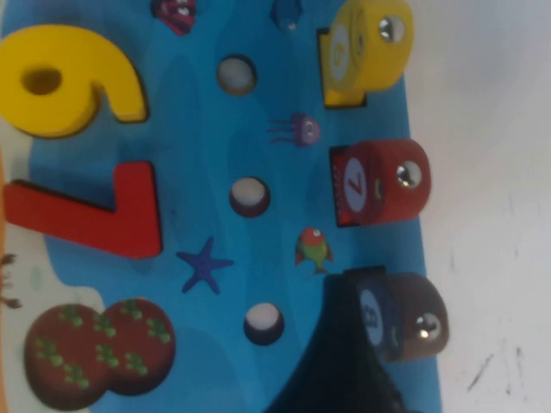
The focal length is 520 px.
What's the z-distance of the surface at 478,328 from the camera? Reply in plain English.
The camera sees the surface at 478,328 at a depth of 18.7 cm.
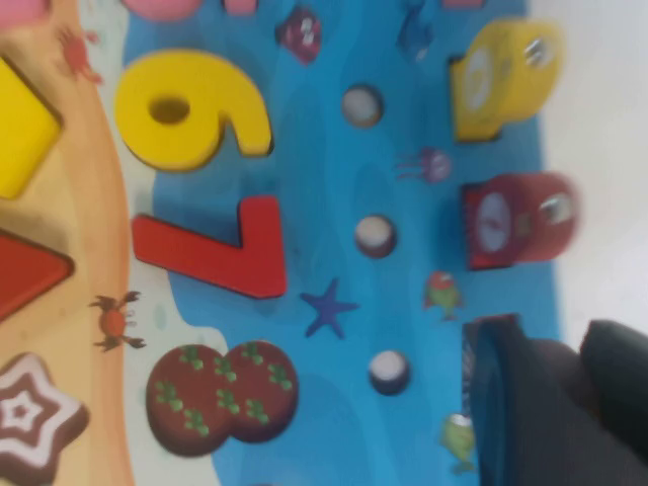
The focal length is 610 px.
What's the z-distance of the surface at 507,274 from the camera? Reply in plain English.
The camera sees the surface at 507,274 at a depth of 18.2 cm.
